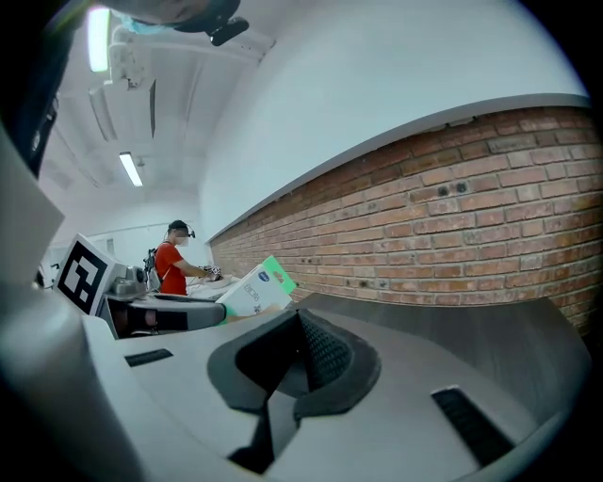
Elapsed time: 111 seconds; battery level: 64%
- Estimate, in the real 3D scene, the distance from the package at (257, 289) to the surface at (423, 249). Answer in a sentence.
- The surface at (423, 249) lies at a distance from the package at (257, 289) of about 23.5in.
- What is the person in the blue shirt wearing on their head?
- The person's shirt is red, not blue, and they are wearing a dark cap.
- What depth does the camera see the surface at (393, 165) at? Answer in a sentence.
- The depth of the surface at (393, 165) is 18.8in.
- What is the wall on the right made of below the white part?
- The lower part of the wall is made of brick.
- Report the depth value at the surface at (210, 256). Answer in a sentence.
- Seen from the camera, the surface at (210, 256) lies at a depth of 135.0in.
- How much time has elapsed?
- The elapsed time is 111 seconds.
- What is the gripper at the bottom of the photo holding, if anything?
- No object can be seen in the gripper at the bottom of the photo.
